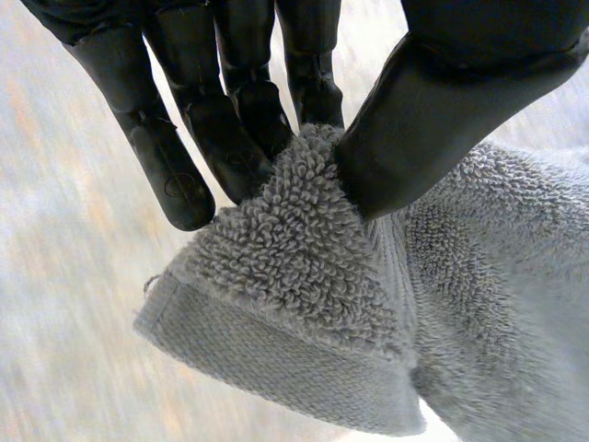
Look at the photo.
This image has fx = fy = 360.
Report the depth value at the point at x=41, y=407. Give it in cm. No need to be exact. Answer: Depth: 43 centimeters.
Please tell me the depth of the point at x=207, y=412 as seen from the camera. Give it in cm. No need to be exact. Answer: Its depth is about 48 centimeters.
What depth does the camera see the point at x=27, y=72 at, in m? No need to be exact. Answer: Around 0.48 meters.
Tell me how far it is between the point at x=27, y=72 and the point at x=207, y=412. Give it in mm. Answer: 517 millimeters or so.
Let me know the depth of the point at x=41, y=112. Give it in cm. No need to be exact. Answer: Estimated at 48 centimeters.
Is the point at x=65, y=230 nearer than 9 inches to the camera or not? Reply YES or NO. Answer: NO
